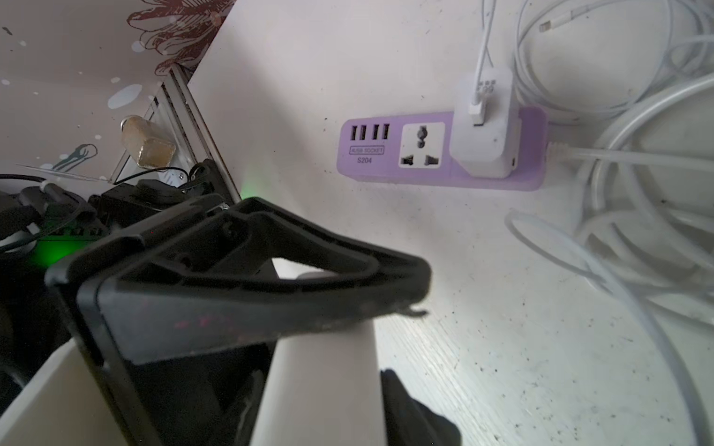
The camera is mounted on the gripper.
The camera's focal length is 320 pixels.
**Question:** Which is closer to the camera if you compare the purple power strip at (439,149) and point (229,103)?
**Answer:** purple power strip at (439,149)

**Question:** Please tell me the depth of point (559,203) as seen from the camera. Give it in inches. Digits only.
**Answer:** 9.3

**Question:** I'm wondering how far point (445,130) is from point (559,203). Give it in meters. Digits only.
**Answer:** 0.090

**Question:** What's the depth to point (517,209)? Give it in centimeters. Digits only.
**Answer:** 24.8

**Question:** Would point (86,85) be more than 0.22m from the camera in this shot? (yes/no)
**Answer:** yes

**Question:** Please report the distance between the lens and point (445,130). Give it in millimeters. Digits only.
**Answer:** 245

